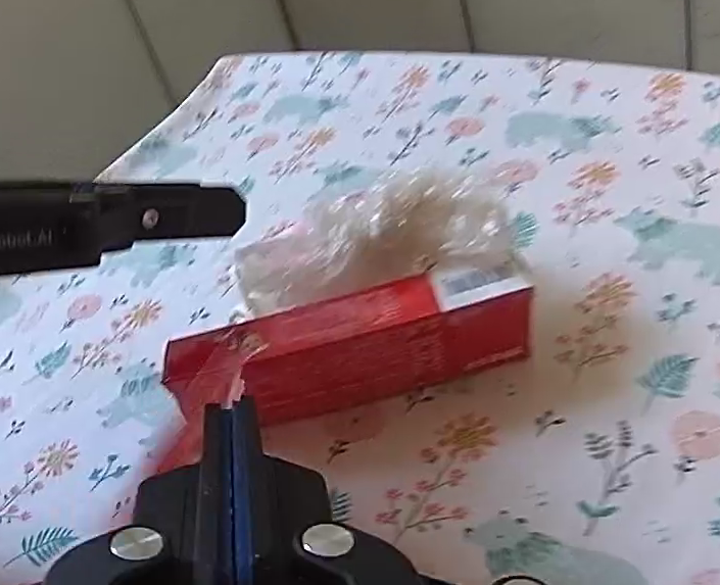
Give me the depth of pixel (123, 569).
7.4 cm

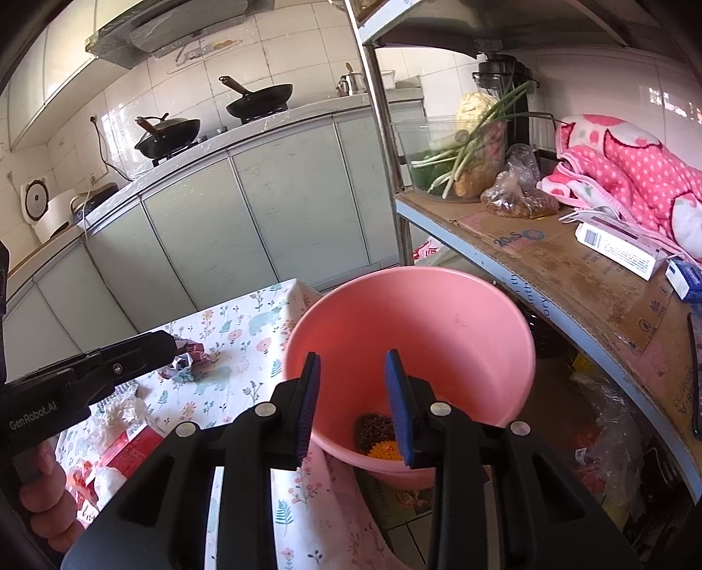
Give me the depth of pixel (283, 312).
34.7 cm

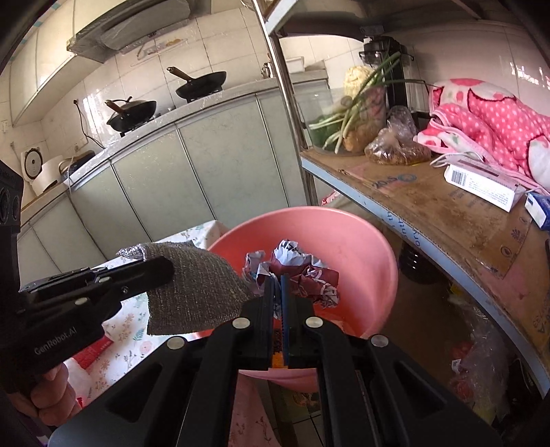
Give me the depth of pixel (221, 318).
14.3 cm

